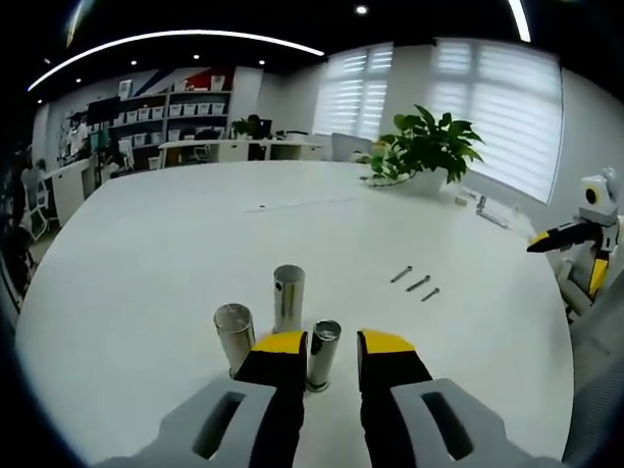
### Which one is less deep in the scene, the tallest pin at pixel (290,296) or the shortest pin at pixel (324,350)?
the shortest pin

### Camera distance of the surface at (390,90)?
243.1 cm

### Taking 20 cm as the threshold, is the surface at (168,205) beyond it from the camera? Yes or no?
yes

